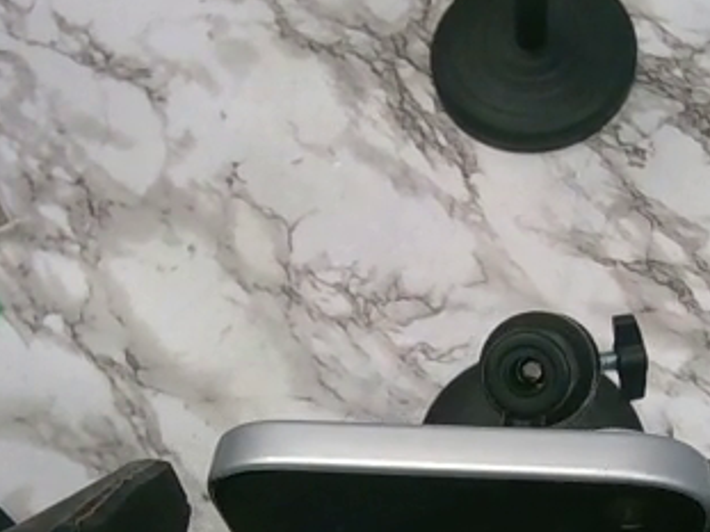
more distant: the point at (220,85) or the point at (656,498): point at (220,85)
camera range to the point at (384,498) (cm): 11.9
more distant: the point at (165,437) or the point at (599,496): point at (165,437)
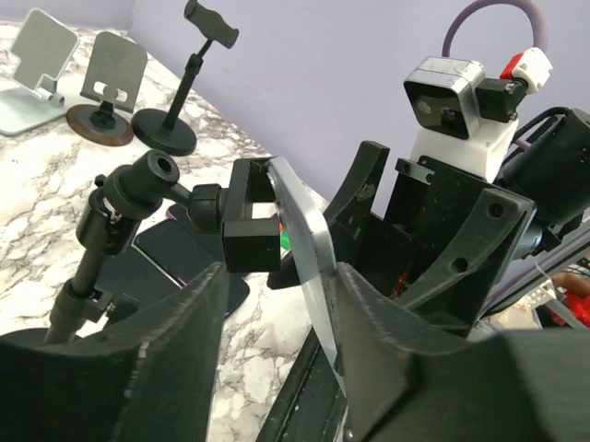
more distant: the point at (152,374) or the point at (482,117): point at (482,117)
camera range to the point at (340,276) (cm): 12.7
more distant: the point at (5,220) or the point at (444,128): point at (5,220)
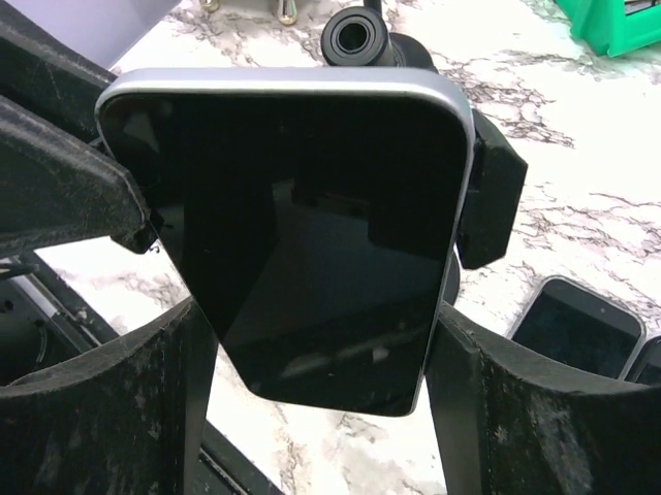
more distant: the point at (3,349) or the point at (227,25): point at (227,25)
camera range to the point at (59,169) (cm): 7.8
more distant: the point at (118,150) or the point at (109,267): point at (109,267)
